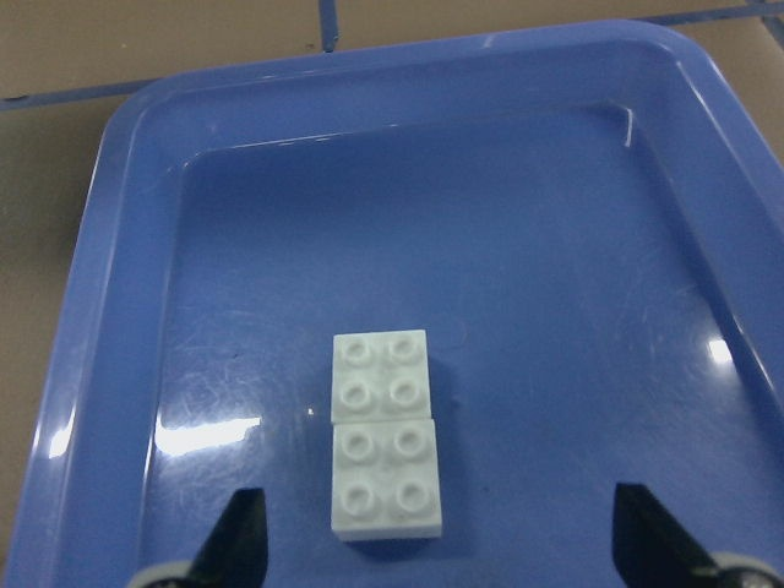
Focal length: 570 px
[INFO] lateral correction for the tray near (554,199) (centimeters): 5.7 to the right
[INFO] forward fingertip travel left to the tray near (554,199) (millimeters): 94
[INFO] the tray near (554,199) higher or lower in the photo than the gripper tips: higher
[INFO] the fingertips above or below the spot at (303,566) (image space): above
